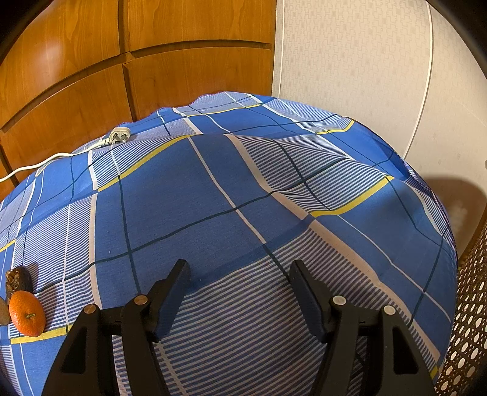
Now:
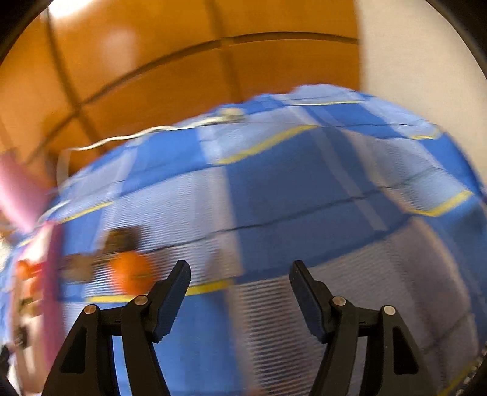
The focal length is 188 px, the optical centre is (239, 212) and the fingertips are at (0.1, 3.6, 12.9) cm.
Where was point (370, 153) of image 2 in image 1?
[259, 156]
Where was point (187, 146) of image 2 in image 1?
[78, 173]
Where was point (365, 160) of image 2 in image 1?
[251, 164]
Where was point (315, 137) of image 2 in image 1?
[190, 147]
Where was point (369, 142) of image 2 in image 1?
[258, 145]
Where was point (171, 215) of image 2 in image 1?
[56, 250]
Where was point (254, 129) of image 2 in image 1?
[135, 147]
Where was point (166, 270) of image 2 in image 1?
[52, 308]
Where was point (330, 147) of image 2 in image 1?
[207, 156]
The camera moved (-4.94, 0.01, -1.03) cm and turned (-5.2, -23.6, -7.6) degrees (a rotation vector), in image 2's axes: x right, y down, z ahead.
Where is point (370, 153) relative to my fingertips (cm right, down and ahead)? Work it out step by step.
In image 1: (259, 156)
Lens distortion: too large to triangulate
Depth ≈ 16.9 cm
Right of the camera ≈ 15.1 cm
Down from the camera ≈ -6.9 cm
Offset = (right, down, depth) - fingertips = (15.1, -6.9, 16.9) - (0.1, 3.6, 12.9) = (15.0, -10.5, 4.0) cm
Between the fingers? no
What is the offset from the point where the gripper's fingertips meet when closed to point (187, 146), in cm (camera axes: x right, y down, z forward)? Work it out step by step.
In image 1: (78, 173)
Lens distortion: too large to triangulate
Depth ≈ 26.9 cm
Right of the camera ≈ -8.1 cm
Down from the camera ≈ -10.1 cm
Offset = (right, down, depth) - fingertips = (-8.1, -10.1, 26.9) - (0.1, 3.6, 12.9) = (-8.2, -13.7, 14.0) cm
Between the fingers? no
